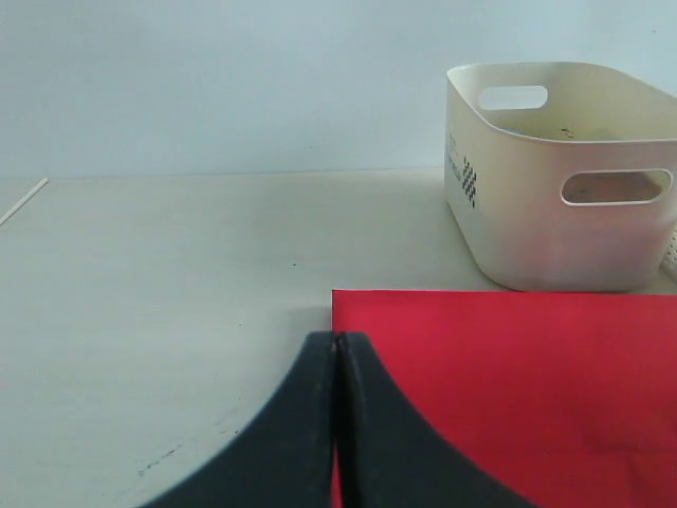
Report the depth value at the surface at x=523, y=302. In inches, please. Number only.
17
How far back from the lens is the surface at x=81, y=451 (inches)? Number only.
13
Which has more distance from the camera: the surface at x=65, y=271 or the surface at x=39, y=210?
surface at x=39, y=210
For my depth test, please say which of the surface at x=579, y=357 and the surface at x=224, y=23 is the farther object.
surface at x=224, y=23
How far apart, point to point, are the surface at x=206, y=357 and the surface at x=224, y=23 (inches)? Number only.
16
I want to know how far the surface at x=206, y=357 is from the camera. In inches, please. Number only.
16
